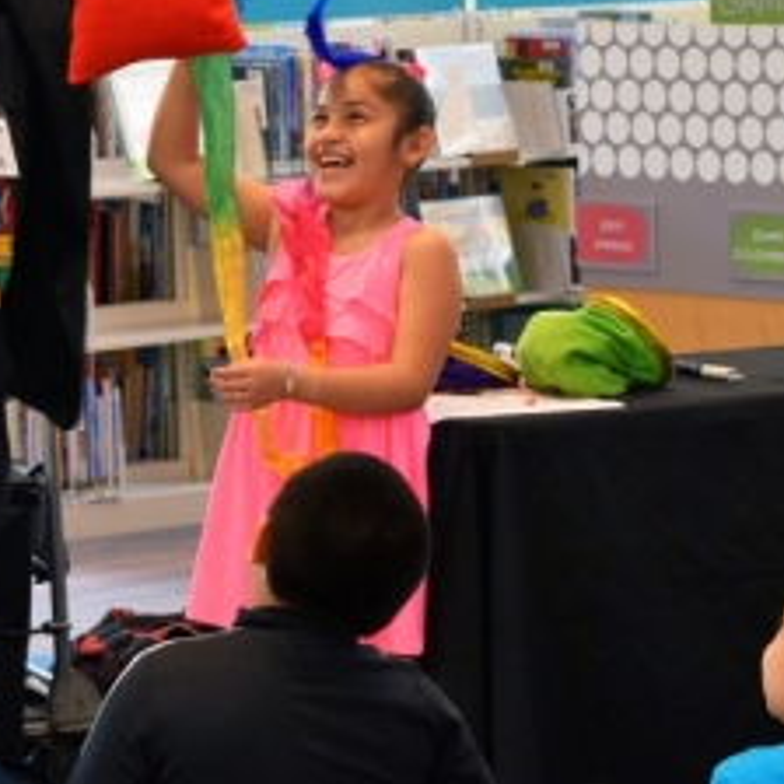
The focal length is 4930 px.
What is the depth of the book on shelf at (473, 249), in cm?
1420.8
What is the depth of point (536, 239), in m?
14.58
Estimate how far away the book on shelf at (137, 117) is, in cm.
1339.5
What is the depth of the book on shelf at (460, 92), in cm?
1405.6
